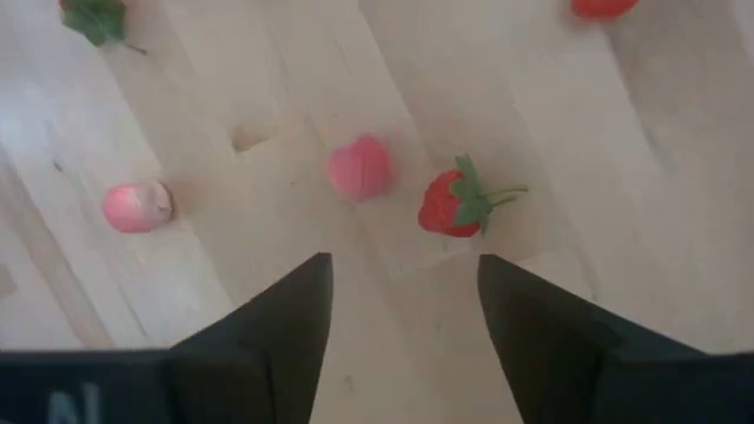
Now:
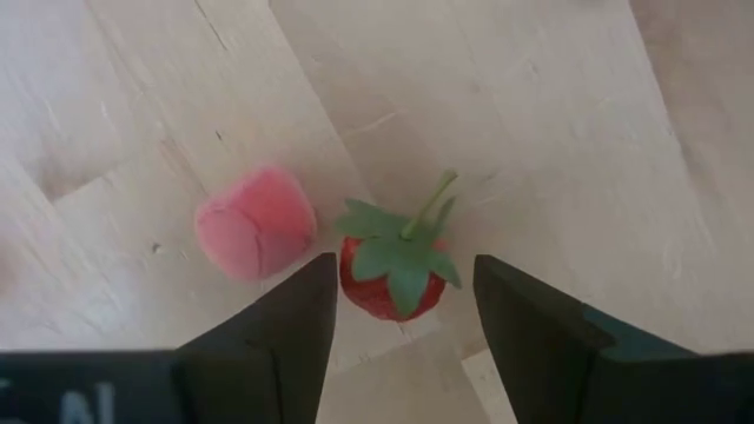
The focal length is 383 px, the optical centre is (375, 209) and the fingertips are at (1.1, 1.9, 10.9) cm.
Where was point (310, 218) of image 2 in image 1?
[392, 164]
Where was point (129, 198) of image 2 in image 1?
[281, 152]
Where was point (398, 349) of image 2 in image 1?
[441, 262]
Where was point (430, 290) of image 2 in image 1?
[471, 227]
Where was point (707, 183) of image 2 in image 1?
[666, 158]
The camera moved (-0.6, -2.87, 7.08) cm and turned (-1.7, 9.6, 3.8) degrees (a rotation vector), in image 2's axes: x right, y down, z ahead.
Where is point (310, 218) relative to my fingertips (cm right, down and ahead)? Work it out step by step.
Match in image 1: (392, 164)
Lens distortion: small
Without the rotation = (392, 164) rotated by (1.7, -9.6, -3.8) degrees = (324, 153)
Disparity in y = 153 − 218 = -65 px
Pixels from centre = 153 − 209 = -56 px
Depth = (focal length × move down − pixels from centre × move ahead) / disparity = (383 × (-2.87) − (-56) × 7.08) / (-65) = (-1099.21 − (-396.48)) / (-65) = -702.73 / (-65) = 10.8 cm
Right of the camera = (x − centre x) × depth / focal length = (310 − 375) × 10.8 / 383 = -1.8 cm
Down from the camera = (y − centre y) × depth / focal length = (218 − 209) × 10.8 / 383 = 0.3 cm
From the fingertips = (right, down, depth) − fingertips = (-1.8, 0.3, 10.8) − (1.1, 1.9, 10.9) = (-2.9, -1.6, -0.1) cm
Is that point where the fingertips would close? maybe
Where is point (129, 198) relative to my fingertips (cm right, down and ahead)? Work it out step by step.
Match in image 1: (281, 152)
Lens distortion: small
Without the rotation = (281, 152) rotated by (1.7, -9.6, -3.8) degrees = (204, 146)
Disparity in x = 204 − 129 = 75 px
Pixels from centre = 204 − 375 = -171 px
Depth = (focal length × move right − pixels from centre × move ahead) / disparity = (383 × (-0.6) − (-171) × 7.08) / 75 = (-229.8 − (-1210.68)) / 75 = 980.88 / 75 = 13.1 cm
Right of the camera ≈ -8.6 cm
Down from the camera ≈ -0.4 cm
From the fingertips = (right, down, depth) − fingertips = (-8.6, -0.4, 13.1) − (1.1, 1.9, 10.9) = (-9.7, -2.3, 2.2) cm
Is that point where the fingertips would close? no
